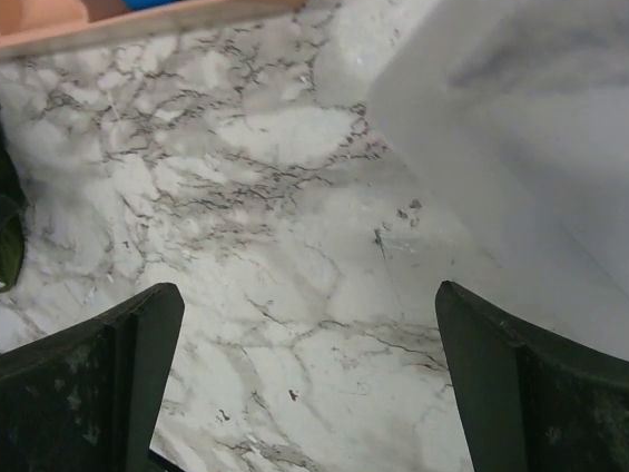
The spot at pixel (x=121, y=192) vs the spot at pixel (x=623, y=96), which is nearer the lens? Use a full sentence.
Of the spot at pixel (x=121, y=192) and the spot at pixel (x=623, y=96), the lower depth value goes to the spot at pixel (x=623, y=96).
In terms of depth, which comes first from the camera: the spot at pixel (x=607, y=98) or the spot at pixel (x=106, y=264)? Use a full sentence.
Weighing the spot at pixel (x=607, y=98) against the spot at pixel (x=106, y=264) for camera distance, the nearer is the spot at pixel (x=607, y=98).
Is the spot at pixel (x=269, y=406) farther from the camera than the spot at pixel (x=598, y=305), or is it the other way around? Use a full sentence.
Given the spot at pixel (x=269, y=406) and the spot at pixel (x=598, y=305), the farther one from the lens is the spot at pixel (x=269, y=406).
